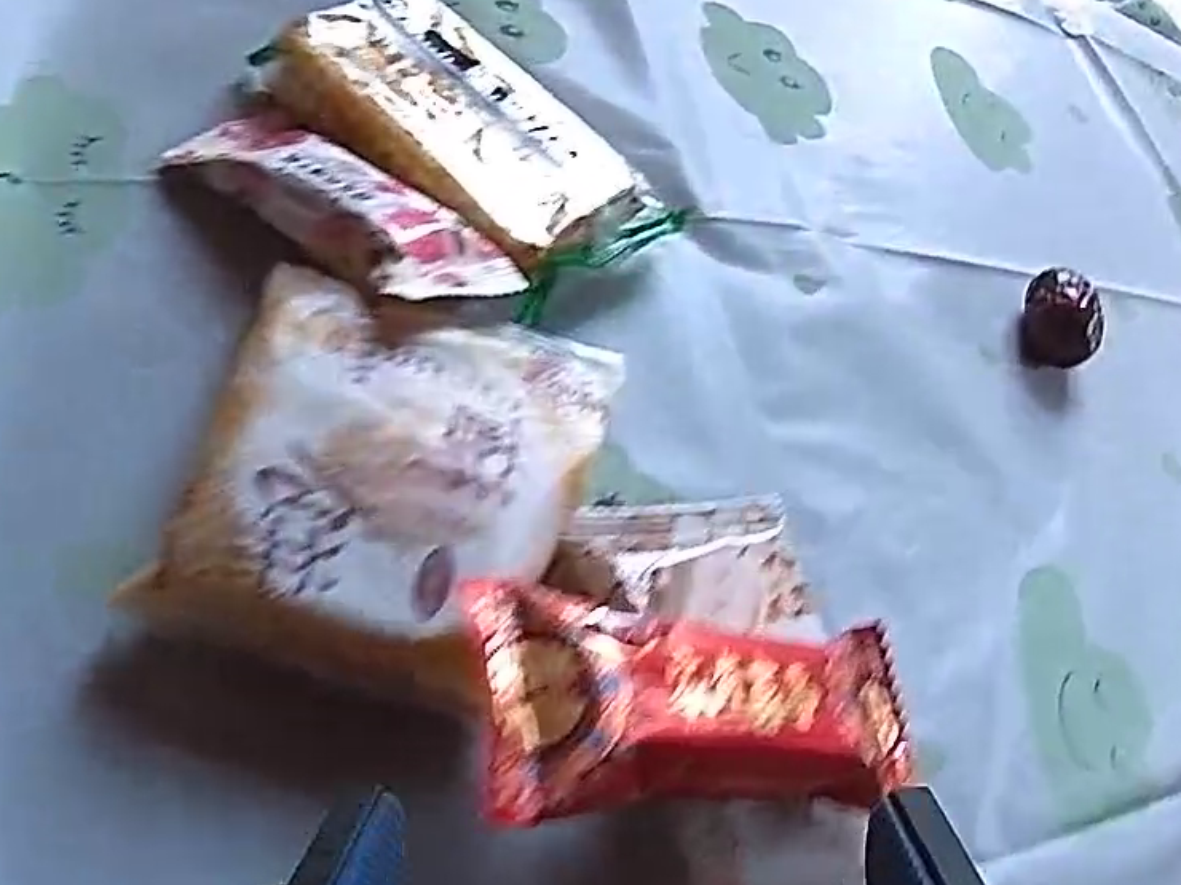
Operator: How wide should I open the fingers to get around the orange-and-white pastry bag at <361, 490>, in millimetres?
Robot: Looks like 62mm.
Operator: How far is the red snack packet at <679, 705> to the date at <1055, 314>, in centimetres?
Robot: Best guess: 19.2cm.
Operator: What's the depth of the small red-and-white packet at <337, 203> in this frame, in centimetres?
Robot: Depth: 17.9cm.
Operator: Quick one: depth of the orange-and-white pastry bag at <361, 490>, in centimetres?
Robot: About 15.3cm.
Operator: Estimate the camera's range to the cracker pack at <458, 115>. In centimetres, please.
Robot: 20.6cm.
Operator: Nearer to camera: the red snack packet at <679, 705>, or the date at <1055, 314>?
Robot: Looks like the red snack packet.
